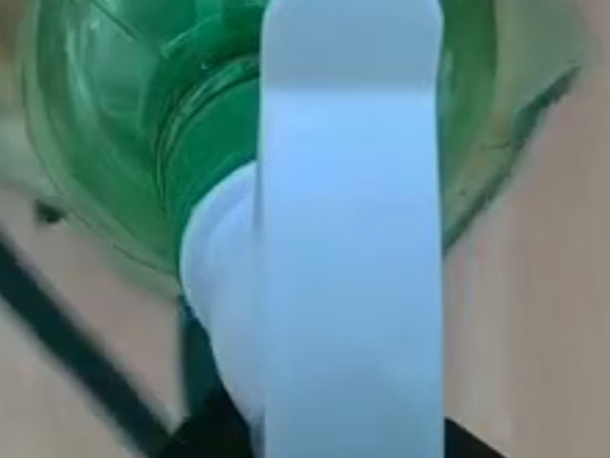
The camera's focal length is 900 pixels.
Input: What depth does the camera see the spot at 213,26 at? Reply in plain English.
Output: The range from the camera to the spot at 213,26 is 13.2cm.
Input: From where the camera stands, is the spot at 40,329 or the spot at 73,64 closer? Reply in plain English.
Output: Depth-wise, of the spot at 40,329 and the spot at 73,64, the nearer is the spot at 73,64.
Input: Tell me the distance from the camera to the spot at 569,280. Reply in plain English.
Output: From the viewpoint of this photo, the spot at 569,280 is 37.0cm away.
Input: When you look at this picture and think about how far things are from the camera, which would you say is nearer, the spot at 97,95 or the spot at 161,415? Reply in plain English.
Output: Between the spot at 97,95 and the spot at 161,415, the one closer to the camera is the spot at 97,95.
Input: How far into the scene is the spot at 542,40, counting from the camera? Reply in plain English.
Output: From the viewpoint of this photo, the spot at 542,40 is 35.7cm away.
Input: Calculate the distance from the spot at 97,95 to the spot at 40,329. Reply in plain English.
Output: A straight line from the spot at 97,95 to the spot at 40,329 would be 20.9cm long.
